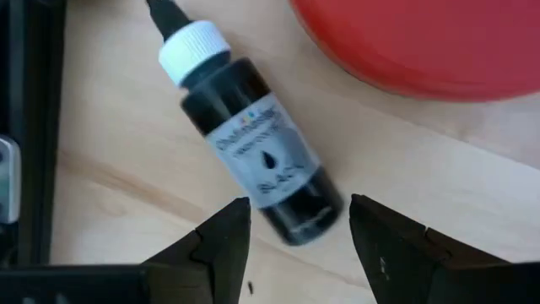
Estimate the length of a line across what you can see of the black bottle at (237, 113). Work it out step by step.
Physical size ≈ 3.1 cm
Edge pixels: (205, 138), (270, 90)
Size in pixels = √((270 - 205)² + (138 - 90)²) = 81 px
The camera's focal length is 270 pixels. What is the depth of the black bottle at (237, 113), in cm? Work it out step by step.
Depth = focal length · physical size / size in pixels = 270 · 3.1 / 81 = 10.3 cm
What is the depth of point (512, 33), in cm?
8.4
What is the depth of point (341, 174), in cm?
13.2
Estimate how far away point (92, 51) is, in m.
0.13
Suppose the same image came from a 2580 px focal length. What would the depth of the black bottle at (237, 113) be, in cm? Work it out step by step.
Depth = focal length · physical size / size in pixels = 2580 · 3.1 / 81 = 98.7 cm
